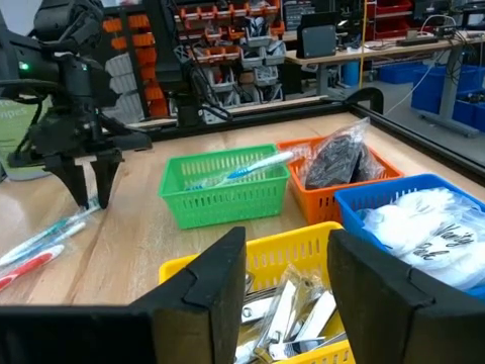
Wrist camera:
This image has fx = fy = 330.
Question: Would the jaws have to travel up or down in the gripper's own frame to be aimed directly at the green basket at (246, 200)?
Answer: down

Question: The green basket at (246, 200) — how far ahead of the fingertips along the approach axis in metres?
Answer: 0.262 meters

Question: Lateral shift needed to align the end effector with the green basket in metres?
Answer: left by 0.018 meters

